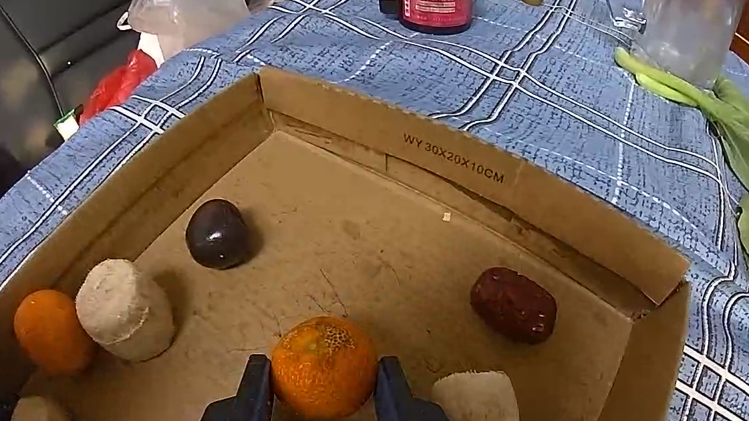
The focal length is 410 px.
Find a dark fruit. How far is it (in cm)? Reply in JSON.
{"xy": [216, 234], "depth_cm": 15.0}
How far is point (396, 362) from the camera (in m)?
0.113
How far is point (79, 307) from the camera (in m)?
0.127
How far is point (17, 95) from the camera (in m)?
0.680
